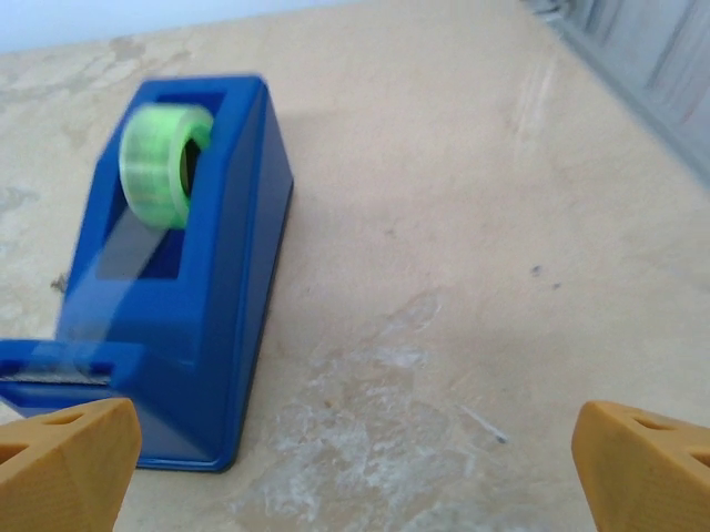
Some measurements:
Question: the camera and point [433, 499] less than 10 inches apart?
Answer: Yes

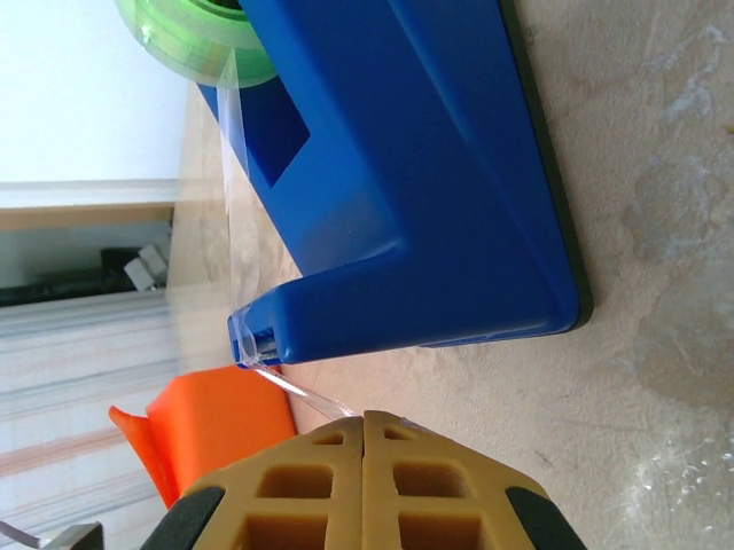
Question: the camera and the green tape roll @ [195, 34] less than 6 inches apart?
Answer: Yes

